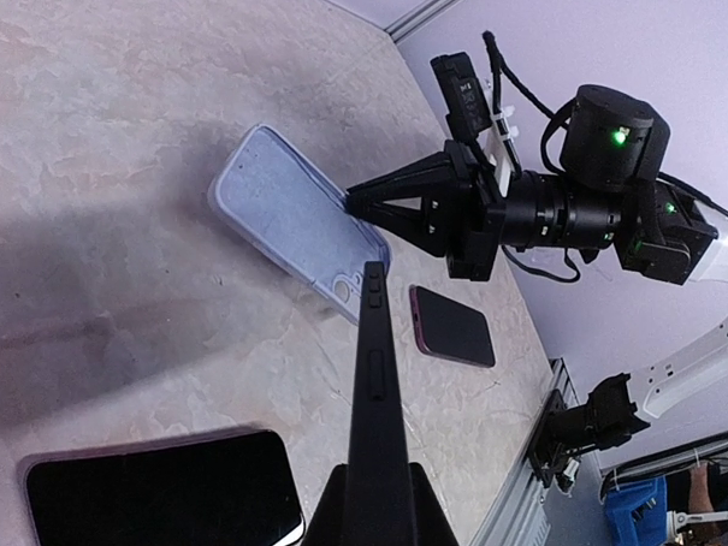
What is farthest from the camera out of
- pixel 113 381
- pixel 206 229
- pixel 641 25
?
pixel 641 25

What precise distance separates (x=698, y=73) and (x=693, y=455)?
2.285 feet

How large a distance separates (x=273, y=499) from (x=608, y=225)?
0.976 ft

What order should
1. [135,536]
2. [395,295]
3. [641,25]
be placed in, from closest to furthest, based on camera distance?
[135,536]
[395,295]
[641,25]

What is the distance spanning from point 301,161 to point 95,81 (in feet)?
0.52

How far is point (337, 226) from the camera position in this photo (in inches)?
11.68

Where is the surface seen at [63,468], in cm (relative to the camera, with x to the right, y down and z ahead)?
(-13.2, 8.5, 14.0)

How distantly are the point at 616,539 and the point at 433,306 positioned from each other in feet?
2.33

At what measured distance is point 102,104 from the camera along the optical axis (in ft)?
0.75

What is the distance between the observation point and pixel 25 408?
14.2 cm

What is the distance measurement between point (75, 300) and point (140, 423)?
0.230ft

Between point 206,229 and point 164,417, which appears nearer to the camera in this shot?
point 164,417

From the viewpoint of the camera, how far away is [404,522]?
2.43 inches

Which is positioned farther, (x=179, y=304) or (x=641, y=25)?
(x=641, y=25)

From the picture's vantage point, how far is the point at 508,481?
428 mm

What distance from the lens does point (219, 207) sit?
219 mm

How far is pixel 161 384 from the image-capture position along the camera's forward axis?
201mm

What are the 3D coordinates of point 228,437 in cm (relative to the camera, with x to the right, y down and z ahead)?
(-7.6, 9.2, 21.8)

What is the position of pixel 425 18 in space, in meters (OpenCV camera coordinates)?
(0.123, -0.515, 0.750)

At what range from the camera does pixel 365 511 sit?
0.06m

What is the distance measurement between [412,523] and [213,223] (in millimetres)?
245

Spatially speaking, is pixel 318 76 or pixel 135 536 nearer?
pixel 135 536

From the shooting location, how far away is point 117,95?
239mm
